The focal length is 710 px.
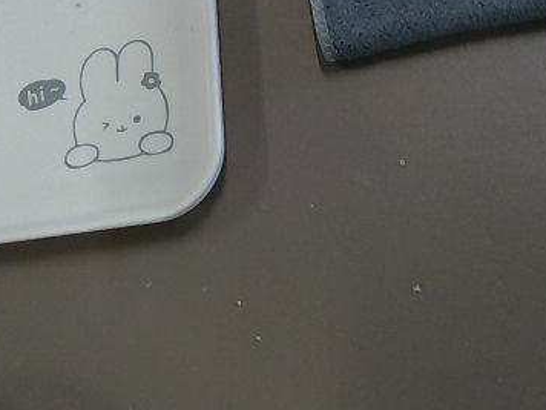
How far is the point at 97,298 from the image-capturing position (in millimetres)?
345

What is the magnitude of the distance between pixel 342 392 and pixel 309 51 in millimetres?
156

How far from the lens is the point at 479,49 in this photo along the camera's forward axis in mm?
310

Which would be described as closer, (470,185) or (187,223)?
(470,185)

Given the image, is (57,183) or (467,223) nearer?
(467,223)

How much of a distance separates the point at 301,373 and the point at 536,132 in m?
0.143

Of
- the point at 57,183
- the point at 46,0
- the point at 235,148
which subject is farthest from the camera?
the point at 46,0

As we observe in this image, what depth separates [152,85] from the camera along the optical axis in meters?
0.357

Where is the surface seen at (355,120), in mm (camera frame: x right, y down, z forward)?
(38, -39, 322)

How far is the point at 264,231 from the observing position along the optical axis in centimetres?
32.5

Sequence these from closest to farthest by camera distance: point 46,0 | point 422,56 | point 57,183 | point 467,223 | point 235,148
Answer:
point 467,223
point 422,56
point 235,148
point 57,183
point 46,0

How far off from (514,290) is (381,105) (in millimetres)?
100

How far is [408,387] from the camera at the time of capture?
29.2cm

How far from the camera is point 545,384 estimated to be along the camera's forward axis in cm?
27.6

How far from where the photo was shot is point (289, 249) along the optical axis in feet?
1.049

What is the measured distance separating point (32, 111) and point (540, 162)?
0.836 ft

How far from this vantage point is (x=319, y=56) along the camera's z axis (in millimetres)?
333

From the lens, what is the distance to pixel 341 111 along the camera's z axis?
0.325m

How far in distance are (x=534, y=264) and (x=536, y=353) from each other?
3.5 cm

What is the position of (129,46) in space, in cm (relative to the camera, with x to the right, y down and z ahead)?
(-7.4, -8.2, 36.6)

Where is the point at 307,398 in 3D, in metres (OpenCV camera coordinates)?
(0.015, 0.082, 0.305)

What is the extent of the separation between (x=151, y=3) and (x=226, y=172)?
103 millimetres

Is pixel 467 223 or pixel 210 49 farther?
pixel 210 49
